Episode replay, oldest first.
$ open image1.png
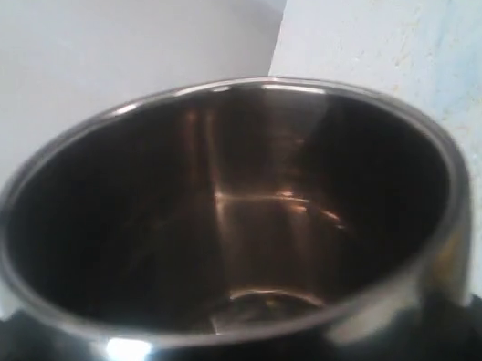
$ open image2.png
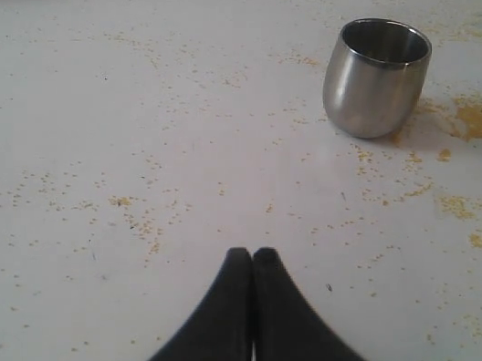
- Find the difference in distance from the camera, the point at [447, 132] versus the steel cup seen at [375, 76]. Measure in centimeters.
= 6.2
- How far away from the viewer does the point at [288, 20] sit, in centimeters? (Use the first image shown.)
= 56.2
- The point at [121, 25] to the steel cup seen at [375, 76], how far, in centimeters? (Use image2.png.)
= 28.3
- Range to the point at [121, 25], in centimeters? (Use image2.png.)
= 46.5
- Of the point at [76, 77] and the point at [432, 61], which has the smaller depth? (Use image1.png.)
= point at [432, 61]
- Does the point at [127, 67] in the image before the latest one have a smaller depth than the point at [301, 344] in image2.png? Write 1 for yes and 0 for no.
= 0
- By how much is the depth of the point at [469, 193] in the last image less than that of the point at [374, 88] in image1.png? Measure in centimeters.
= 6.4
